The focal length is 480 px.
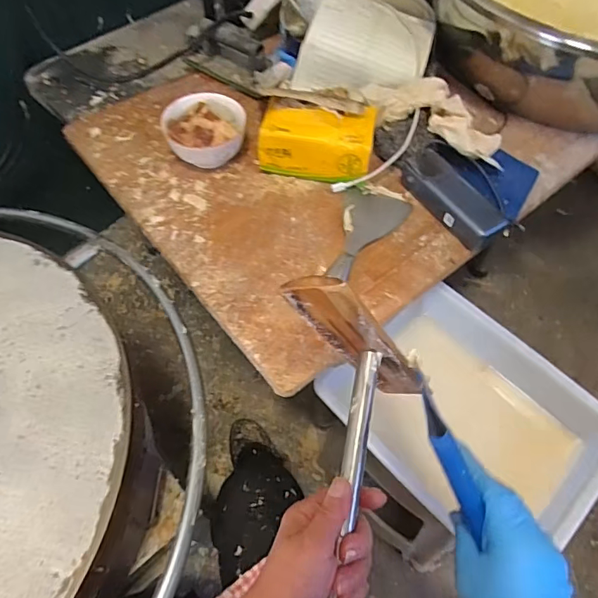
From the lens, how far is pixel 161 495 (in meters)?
0.642

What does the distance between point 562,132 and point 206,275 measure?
0.614 meters

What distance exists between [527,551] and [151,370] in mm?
973

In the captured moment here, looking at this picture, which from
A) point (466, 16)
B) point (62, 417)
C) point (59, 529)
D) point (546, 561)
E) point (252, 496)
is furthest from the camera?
point (466, 16)

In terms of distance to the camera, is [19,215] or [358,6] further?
[358,6]

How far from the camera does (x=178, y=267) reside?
1.981 feet

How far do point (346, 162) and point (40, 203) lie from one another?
2.496ft

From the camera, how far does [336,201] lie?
0.669 metres

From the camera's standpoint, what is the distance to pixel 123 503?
47.9cm

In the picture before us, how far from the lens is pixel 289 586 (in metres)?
0.314

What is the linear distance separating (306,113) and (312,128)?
2.3 cm

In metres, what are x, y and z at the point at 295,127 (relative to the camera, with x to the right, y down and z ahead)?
(-0.005, -0.232, 0.640)

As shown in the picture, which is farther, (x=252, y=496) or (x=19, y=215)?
(x=19, y=215)

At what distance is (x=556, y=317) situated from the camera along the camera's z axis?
123.8 centimetres

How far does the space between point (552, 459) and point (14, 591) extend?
2.270 ft

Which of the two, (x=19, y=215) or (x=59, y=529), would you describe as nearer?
(x=59, y=529)

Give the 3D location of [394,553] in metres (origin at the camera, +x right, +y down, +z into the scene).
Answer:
(0.185, 0.490, 0.915)

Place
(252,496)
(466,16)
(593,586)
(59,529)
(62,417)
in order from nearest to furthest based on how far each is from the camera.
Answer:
(59,529), (62,417), (252,496), (466,16), (593,586)

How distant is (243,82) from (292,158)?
0.715 feet

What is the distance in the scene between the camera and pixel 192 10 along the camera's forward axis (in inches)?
37.38

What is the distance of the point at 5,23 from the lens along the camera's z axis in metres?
0.825

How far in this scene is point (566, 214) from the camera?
139.2 centimetres

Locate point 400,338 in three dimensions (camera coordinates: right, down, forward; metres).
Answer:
(0.165, 0.065, 0.777)
